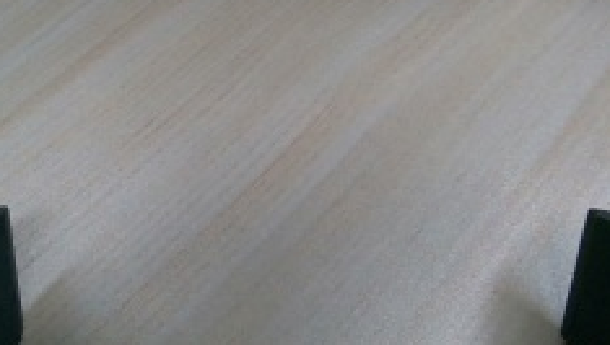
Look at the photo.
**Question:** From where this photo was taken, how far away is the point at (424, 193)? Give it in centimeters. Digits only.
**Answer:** 11.6

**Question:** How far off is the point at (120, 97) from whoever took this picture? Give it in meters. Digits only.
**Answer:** 0.119

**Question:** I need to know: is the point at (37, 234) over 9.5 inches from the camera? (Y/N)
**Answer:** N

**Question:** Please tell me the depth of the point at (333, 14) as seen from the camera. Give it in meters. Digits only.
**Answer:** 0.136

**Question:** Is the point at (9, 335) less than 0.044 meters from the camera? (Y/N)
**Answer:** N

